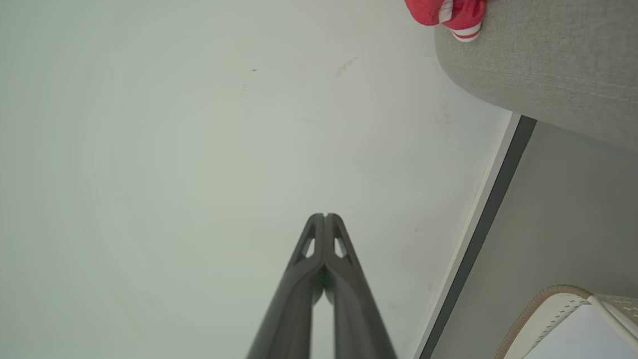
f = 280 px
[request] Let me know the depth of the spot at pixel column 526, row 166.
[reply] ~60.2 centimetres.
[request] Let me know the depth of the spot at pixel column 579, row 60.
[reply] ~16.9 centimetres.
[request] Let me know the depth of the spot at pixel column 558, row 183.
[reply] ~51.8 centimetres.
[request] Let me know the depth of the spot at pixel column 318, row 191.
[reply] ~62.3 centimetres.
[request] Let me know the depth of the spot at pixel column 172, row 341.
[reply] ~81.2 centimetres.
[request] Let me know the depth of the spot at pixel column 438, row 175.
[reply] ~61.2 centimetres.
